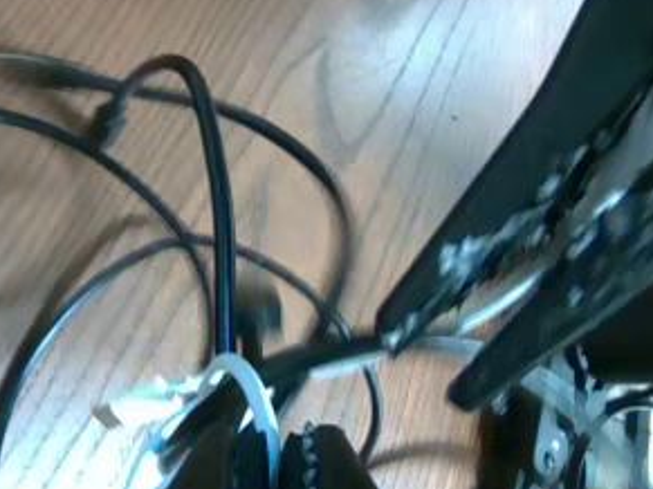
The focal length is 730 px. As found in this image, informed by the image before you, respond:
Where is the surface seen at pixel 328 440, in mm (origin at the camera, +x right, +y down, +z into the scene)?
(0, 23, 88)

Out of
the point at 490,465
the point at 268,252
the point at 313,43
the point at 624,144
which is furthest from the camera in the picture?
the point at 490,465

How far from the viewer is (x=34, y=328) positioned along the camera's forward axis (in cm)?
23.2

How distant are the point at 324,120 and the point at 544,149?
0.28 metres

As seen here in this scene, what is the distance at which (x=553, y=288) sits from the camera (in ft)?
0.28

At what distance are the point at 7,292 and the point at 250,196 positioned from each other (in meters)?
0.11

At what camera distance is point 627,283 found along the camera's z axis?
0.08 meters

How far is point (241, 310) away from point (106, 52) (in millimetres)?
114

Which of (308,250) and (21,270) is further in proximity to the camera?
(308,250)

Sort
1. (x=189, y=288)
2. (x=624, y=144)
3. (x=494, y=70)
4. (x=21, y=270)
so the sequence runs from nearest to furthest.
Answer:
(x=624, y=144)
(x=21, y=270)
(x=189, y=288)
(x=494, y=70)

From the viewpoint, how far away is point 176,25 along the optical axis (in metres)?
0.29

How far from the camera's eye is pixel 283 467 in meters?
0.09

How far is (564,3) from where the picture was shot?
0.59 meters

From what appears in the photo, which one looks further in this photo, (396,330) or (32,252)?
(32,252)

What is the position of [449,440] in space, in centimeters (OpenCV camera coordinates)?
(6.3, 10.2, 39.0)

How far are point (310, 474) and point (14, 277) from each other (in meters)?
0.18

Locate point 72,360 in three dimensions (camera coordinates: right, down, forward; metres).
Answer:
(-0.085, 0.039, 0.240)

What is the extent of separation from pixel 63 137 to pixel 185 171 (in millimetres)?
52

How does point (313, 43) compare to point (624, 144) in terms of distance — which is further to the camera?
point (313, 43)

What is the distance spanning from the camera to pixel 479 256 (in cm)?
8.9

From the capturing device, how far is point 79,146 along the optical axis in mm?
252

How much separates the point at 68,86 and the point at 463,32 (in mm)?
287

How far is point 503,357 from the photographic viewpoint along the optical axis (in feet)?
0.29
